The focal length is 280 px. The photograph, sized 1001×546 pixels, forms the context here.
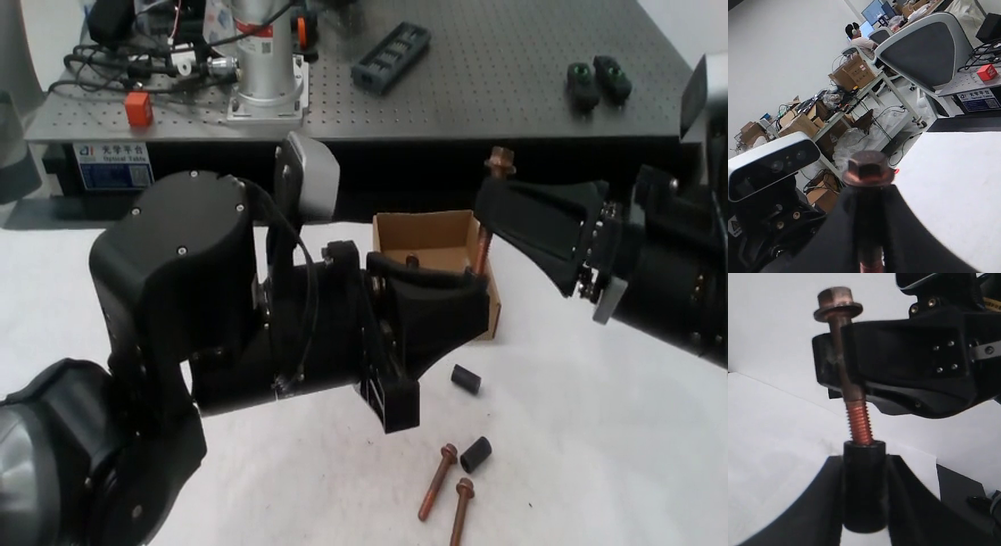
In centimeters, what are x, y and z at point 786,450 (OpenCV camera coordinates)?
(-14.6, 7.7, 53.2)

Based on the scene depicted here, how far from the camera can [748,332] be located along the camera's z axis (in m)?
0.64

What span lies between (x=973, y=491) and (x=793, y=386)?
0.46 meters

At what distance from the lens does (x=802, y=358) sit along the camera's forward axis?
63.1 cm

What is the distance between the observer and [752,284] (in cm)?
58.8

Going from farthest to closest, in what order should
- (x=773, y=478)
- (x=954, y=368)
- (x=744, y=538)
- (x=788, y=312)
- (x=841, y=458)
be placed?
(x=788, y=312)
(x=773, y=478)
(x=744, y=538)
(x=954, y=368)
(x=841, y=458)

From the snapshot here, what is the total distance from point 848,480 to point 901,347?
0.237 feet

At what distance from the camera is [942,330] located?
0.475ft

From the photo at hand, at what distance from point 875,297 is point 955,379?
17.46 inches

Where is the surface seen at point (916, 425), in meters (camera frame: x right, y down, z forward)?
(0.117, 0.036, 0.633)

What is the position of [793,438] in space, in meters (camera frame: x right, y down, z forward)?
(-0.143, 0.057, 0.565)

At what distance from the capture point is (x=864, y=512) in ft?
0.34

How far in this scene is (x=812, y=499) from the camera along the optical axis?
0.272 feet

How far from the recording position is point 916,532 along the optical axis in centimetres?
6.7

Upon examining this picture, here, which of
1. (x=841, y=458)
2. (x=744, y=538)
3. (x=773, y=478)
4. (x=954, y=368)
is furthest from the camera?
(x=773, y=478)

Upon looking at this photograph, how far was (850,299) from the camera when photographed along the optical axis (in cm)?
10.9

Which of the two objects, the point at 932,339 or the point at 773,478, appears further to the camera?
the point at 773,478

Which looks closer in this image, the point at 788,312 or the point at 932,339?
the point at 932,339

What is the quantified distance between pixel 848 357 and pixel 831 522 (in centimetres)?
6.5

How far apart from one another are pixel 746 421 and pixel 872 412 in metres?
0.27

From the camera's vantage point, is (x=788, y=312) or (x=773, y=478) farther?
(x=788, y=312)

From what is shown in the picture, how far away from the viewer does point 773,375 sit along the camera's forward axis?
66.7 centimetres
